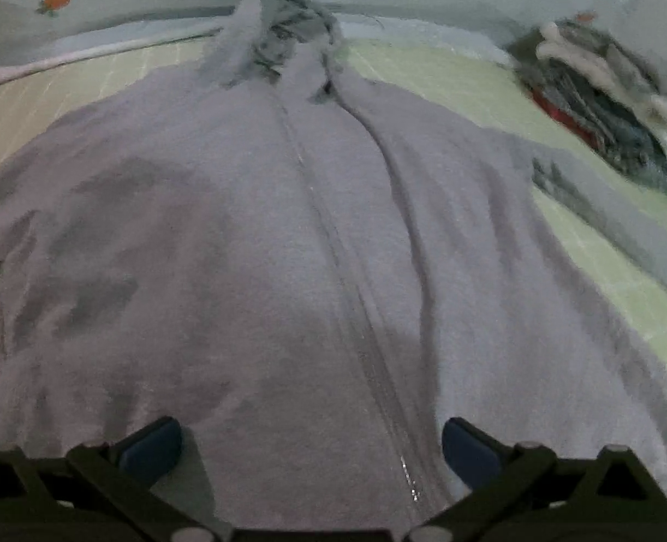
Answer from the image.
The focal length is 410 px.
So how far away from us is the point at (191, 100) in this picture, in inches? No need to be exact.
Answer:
Around 11 inches.
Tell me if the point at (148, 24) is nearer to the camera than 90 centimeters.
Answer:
yes
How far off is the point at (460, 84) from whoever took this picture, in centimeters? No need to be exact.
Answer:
It's about 48 centimeters away.
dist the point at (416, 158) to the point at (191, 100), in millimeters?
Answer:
The distance is about 180 millimeters.
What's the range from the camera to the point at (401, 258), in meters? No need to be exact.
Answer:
Depth: 0.22 meters.
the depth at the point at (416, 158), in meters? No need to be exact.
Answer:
Close to 0.29 meters.
